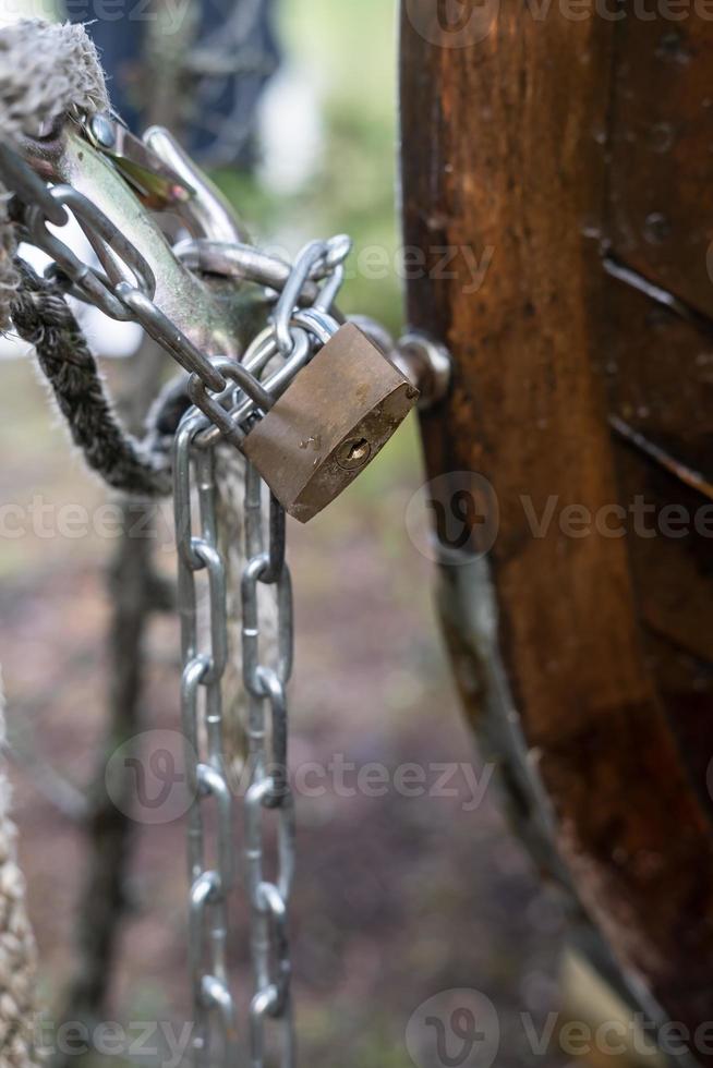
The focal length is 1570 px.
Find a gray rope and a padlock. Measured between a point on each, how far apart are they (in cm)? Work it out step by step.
Gray rope: at (83, 390), depth ≈ 40.3 cm
Padlock: at (329, 419), depth ≈ 36.8 cm
Difference across the image ≈ 6.4 cm
Depth difference = 40.3 − 36.8 = 3.5 cm
Total distance = √(difference across the image² + depth difference²) = √(6.4² + 3.5²) = 7.3 cm
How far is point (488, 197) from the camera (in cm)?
44.6
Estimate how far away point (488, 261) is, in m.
0.453
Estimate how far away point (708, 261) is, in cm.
46.1
